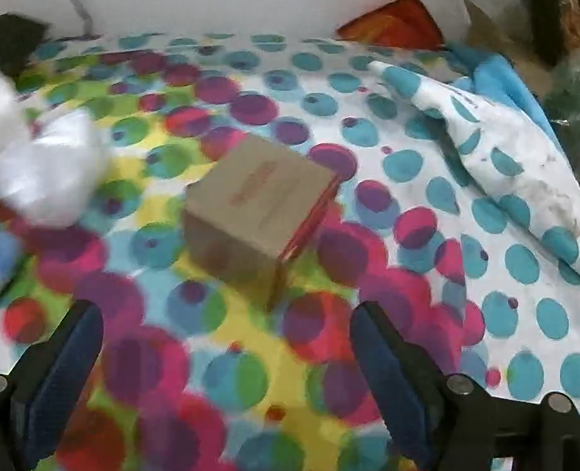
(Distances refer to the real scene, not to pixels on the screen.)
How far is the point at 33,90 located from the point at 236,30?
6.41 inches

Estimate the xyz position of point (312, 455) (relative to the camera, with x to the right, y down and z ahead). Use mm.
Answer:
(11, 81, 126)

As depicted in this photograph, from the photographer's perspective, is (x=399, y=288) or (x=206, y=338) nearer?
(x=206, y=338)

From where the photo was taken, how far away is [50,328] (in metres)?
0.13

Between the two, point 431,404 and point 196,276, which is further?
point 196,276

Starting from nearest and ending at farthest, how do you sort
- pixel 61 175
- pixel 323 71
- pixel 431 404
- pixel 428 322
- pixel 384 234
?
pixel 431 404 → pixel 61 175 → pixel 428 322 → pixel 384 234 → pixel 323 71

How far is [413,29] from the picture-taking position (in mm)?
276

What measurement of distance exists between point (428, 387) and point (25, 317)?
152mm

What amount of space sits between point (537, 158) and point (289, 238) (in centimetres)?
16.6

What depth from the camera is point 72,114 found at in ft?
0.52

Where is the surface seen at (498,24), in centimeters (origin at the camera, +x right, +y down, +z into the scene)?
(20.5, -18.7, 28.5)

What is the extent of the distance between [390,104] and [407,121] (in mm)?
18

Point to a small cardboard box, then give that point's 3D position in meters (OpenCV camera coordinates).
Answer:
(259,217), at (-0.010, -0.006, 0.126)

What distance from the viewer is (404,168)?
21.1 cm

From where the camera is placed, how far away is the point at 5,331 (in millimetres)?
128

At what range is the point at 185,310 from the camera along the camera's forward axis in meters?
0.15

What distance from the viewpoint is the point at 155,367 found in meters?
0.14

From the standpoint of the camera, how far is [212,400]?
0.434 feet
